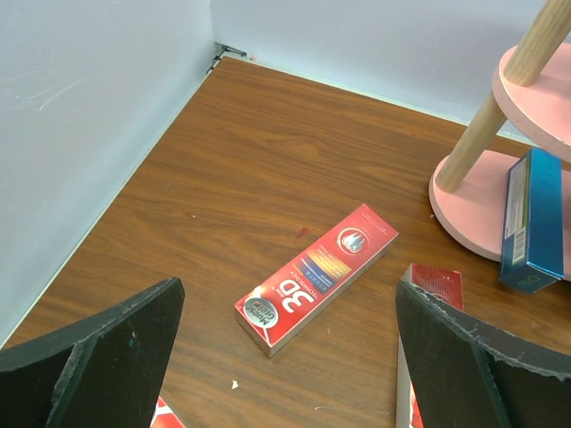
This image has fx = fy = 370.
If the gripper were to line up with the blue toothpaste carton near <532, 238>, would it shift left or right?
right
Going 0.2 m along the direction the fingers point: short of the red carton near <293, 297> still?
No
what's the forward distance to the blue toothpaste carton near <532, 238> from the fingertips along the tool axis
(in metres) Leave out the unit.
0.174
